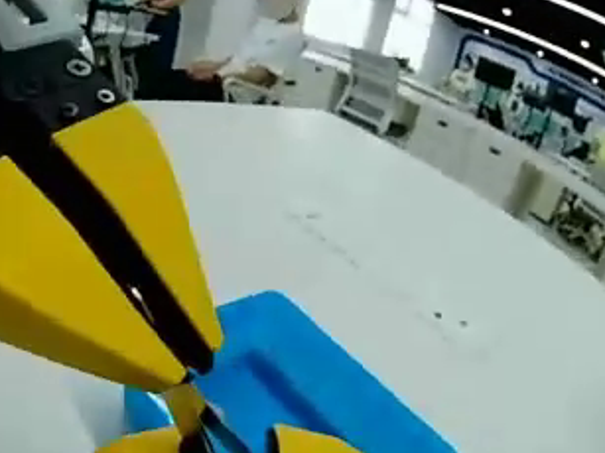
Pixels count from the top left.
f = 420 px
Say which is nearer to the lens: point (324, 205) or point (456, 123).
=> Point (324, 205)
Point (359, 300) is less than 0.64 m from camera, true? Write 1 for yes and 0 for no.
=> 1
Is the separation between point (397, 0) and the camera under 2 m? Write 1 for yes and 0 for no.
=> 0
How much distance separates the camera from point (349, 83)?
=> 2.85 m
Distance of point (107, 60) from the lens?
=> 2.00 m
